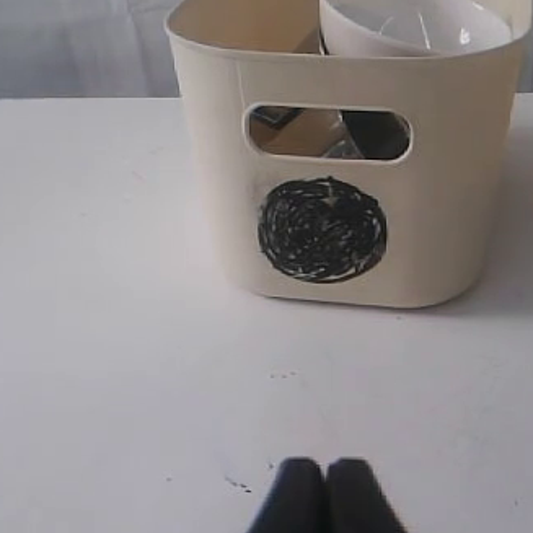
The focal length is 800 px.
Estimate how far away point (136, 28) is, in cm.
73.0
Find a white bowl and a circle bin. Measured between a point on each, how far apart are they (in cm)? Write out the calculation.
White bowl: pixel (375, 13), depth: about 47.9 cm
Circle bin: pixel (318, 229), depth: about 40.5 cm
Offset across the image: about 13.9 cm
Depth offset = 47.9 - 40.5 = 7.4 cm
Distance = sqrt(offset across the image^2 + depth offset^2) = sqrt(13.9^2 + 7.4^2) = 15.7 cm
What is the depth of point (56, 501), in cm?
33.2
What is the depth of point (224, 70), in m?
0.357
